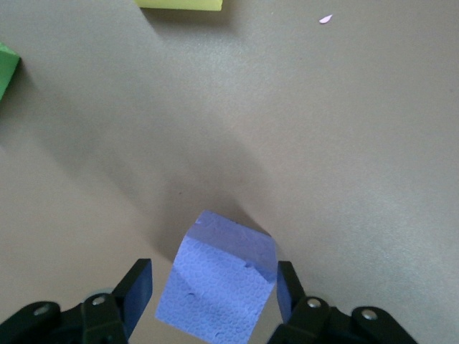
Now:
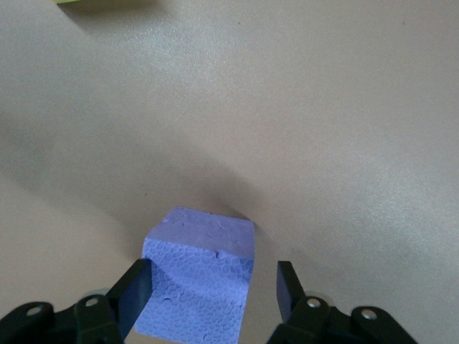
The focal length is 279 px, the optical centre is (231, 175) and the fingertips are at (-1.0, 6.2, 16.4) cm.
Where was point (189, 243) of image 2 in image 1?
[222, 248]
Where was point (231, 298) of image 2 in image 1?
[249, 305]
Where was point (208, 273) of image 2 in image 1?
[234, 279]
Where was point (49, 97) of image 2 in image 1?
[113, 88]
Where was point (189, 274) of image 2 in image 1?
[217, 276]
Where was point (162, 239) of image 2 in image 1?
[200, 239]
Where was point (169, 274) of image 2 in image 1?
[199, 272]
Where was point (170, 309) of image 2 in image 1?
[192, 303]
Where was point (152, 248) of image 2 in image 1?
[189, 246]
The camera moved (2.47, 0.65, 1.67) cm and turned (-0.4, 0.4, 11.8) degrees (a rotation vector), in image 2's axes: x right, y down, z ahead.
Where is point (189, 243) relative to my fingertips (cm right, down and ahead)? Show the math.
Same point in image 1: (222, 248)
Lens distortion: small
Corrected for the turn = (222, 248) rotated by (0.4, -0.4, -11.8) degrees = (235, 246)
Disparity in x = 235 - 189 = 46 px
Pixels from centre = 235 - 231 = 4 px
Depth = (focal length * move right - pixels from centre * move ahead) / disparity = (279 * 2.47 - 4 * 1.67) / 46 = (689.13 - 6.68) / 46 = 682.45 / 46 = 14.8 cm
Right of the camera = (x - centre x) * depth / focal length = (189 - 231) * 14.8 / 279 = -2.2 cm
Down from the camera = (y - centre y) * depth / focal length = (243 - 175) * 14.8 / 279 = 3.6 cm
Offset = (right, down, depth) - fingertips = (-2.2, 3.6, 14.8) - (-1.0, 6.2, 16.4) = (-1.2, -2.6, -1.6) cm
Between the fingers? no
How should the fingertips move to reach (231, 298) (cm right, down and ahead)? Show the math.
Same point in image 1: (249, 305)
Lens distortion: small
Corrected for the turn = (249, 305) rotated by (0.4, -0.4, -11.8) degrees = (273, 296)
Disparity in x = 273 - 231 = 42 px
Pixels from centre = 273 - 231 = 42 px
Depth = (focal length * move right - pixels from centre * move ahead) / disparity = (279 * 2.47 - 42 * 1.67) / 42 = (689.13 - 70.14) / 42 = 618.99 / 42 = 14.7 cm
Right of the camera = (x - centre x) * depth / focal length = (231 - 231) * 14.7 / 279 = 0.0 cm
Down from the camera = (y - centre y) * depth / focal length = (298 - 175) * 14.7 / 279 = 6.5 cm
Offset = (right, down, depth) - fingertips = (0.0, 6.5, 14.7) - (-1.0, 6.2, 16.4) = (1.0, 0.3, -1.7) cm
Between the fingers? yes
